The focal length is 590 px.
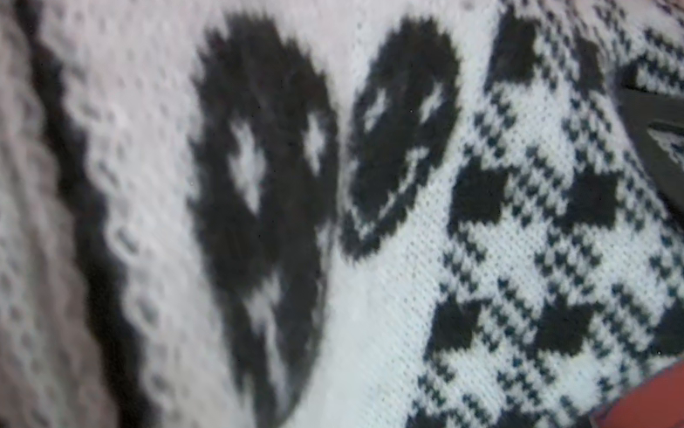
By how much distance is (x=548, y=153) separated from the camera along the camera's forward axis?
0.21 metres

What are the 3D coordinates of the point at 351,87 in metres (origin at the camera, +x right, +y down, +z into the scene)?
(0.001, -0.026, 0.130)

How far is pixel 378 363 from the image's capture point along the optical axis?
0.17 metres

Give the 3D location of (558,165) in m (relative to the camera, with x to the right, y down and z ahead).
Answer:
(0.063, -0.015, 0.212)

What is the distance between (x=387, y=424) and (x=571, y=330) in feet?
0.26

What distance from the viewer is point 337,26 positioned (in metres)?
0.12

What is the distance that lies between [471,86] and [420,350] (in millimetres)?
73

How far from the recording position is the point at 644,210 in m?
0.24

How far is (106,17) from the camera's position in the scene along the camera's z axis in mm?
57

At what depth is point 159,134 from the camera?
6.2cm

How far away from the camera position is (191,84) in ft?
0.23

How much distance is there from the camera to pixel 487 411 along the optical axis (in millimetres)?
213

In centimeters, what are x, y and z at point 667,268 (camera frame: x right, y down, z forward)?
(10.5, 1.6, 24.7)

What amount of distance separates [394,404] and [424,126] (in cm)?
7.3

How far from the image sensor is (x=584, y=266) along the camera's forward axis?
8.85 inches

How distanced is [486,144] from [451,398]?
0.07m
